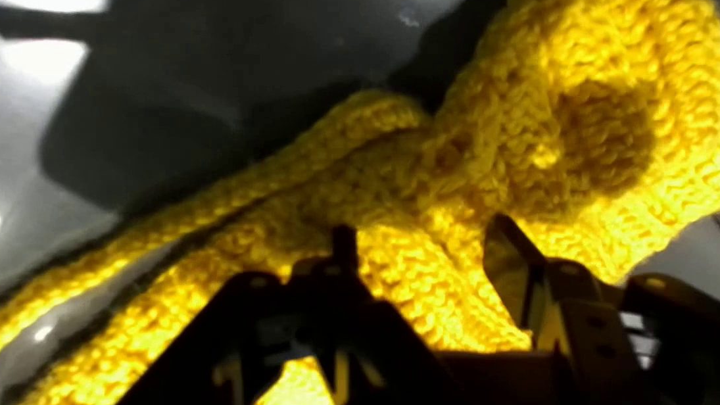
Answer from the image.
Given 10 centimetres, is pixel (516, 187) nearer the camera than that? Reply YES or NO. NO
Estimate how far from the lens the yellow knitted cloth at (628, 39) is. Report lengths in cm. 14.1 centimetres
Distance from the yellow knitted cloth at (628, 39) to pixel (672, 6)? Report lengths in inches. 0.5 inches
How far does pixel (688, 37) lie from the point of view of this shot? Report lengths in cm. 13.9 centimetres
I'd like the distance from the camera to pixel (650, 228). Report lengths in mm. 208 millimetres
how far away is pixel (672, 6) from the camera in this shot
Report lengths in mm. 136 millimetres
